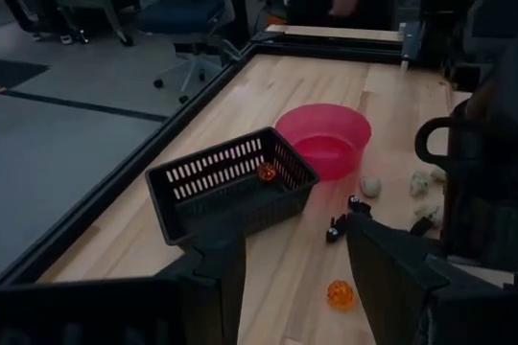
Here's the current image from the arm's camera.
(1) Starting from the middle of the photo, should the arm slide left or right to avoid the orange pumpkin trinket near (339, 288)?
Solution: Left
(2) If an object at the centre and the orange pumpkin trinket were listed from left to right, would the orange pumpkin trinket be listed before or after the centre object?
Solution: After
